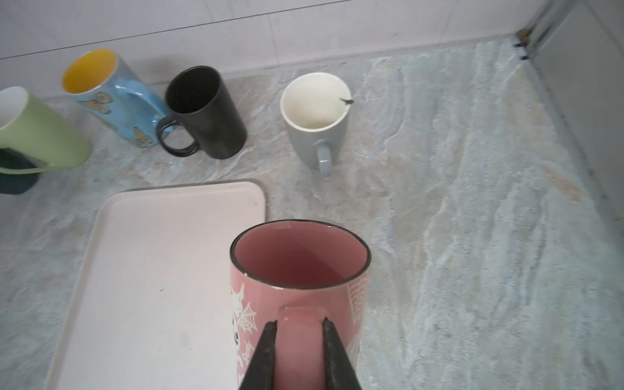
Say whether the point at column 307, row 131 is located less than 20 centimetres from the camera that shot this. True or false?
False.
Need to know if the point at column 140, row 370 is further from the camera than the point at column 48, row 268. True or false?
False.
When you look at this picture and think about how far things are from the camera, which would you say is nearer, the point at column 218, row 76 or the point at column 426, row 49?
The point at column 218, row 76.
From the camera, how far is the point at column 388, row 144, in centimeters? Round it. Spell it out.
Thirty-four centimetres.
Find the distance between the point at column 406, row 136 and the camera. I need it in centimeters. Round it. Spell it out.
Thirty-four centimetres.
